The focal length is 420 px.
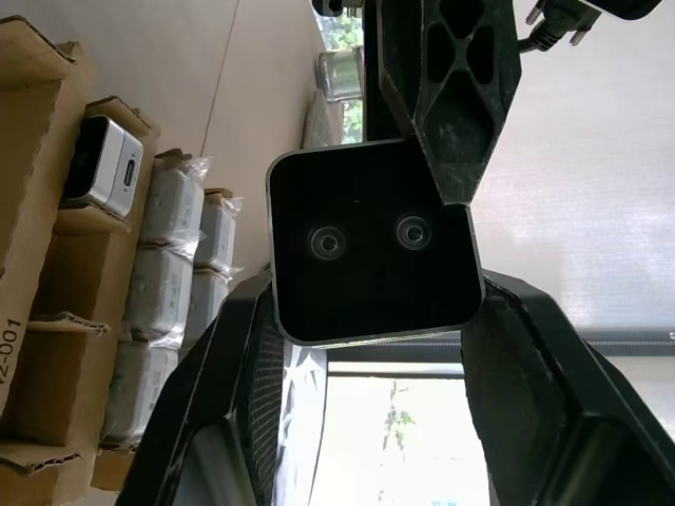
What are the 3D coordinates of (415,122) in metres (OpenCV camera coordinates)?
(0.017, -0.026, 0.083)

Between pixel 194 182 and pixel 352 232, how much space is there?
0.558ft

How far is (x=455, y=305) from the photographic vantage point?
0.087 metres

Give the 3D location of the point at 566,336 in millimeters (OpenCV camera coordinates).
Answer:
(38, 14, 67)

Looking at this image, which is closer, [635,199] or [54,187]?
[54,187]

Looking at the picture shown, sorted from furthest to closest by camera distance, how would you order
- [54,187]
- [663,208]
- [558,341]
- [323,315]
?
[663,208] → [54,187] → [323,315] → [558,341]

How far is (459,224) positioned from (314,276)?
3.3 cm

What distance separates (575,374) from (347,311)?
4.3cm

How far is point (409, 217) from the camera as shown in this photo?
3.61 inches

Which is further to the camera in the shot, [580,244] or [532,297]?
[580,244]

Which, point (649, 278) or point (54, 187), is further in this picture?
point (649, 278)

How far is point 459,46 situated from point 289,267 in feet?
0.178

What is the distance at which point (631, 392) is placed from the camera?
61 mm

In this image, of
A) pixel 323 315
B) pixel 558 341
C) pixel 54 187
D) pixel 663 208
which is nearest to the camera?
pixel 558 341

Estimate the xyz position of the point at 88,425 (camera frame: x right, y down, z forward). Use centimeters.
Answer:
(-10.2, 7.3, 17.1)

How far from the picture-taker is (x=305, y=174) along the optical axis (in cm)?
9.4

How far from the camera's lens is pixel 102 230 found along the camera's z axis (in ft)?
0.611

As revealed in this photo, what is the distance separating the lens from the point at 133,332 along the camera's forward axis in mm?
197

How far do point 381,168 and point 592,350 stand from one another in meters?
0.054

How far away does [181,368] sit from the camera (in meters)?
0.066

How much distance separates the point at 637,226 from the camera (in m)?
0.675

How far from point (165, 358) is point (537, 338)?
185 millimetres

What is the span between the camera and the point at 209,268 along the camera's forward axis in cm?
26.4
